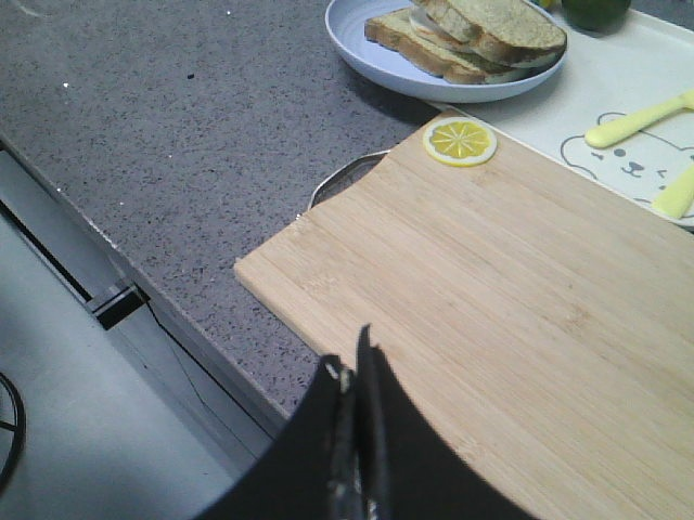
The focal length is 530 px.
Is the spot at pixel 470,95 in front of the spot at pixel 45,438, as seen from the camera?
Yes

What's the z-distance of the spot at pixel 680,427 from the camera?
28.5 centimetres

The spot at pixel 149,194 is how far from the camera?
42.3 centimetres

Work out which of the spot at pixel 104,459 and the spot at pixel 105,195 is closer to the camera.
The spot at pixel 105,195

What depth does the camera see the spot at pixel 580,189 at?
39.8 centimetres

